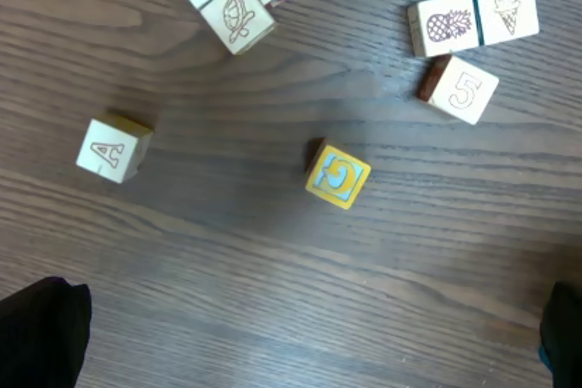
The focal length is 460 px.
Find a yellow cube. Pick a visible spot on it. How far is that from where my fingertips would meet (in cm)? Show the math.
Where the fingertips would meet: pixel (293, 306), depth ≈ 9.5 cm
Yellow cube: pixel (336, 175), depth ≈ 26.5 cm
Ahead = object depth - fingertip depth = 26.5 - 9.5 = 17.0 cm
Right of the fingertips ≈ 2.3 cm
Down from the fingertips ≈ -1.6 cm
Total distance = √(ahead² + right² + down²) = √(17.0² + 2.3² + (-1.6)²) = 17.2 cm
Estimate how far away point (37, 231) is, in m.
0.31
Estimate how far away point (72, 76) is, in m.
0.29
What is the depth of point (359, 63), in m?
0.28
